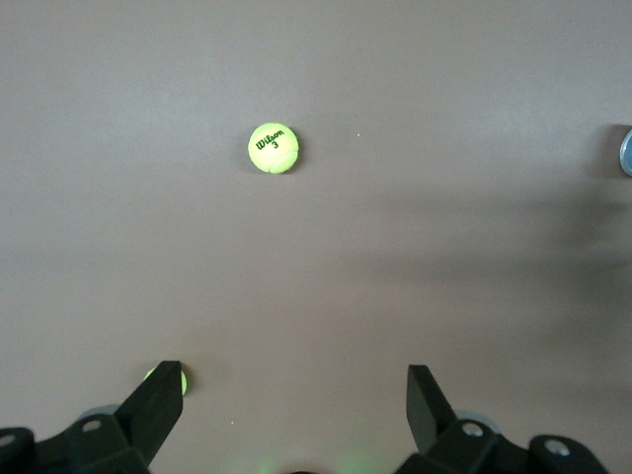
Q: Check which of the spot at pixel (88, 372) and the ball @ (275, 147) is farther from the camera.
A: the spot at pixel (88, 372)
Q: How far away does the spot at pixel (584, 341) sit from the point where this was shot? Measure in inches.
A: about 24.3 inches
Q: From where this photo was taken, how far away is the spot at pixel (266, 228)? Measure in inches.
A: about 23.2 inches
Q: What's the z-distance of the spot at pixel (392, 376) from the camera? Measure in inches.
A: about 25.1 inches
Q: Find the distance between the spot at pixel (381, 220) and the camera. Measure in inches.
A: about 23.0 inches
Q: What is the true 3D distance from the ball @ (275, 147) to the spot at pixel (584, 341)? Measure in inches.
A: about 22.8 inches
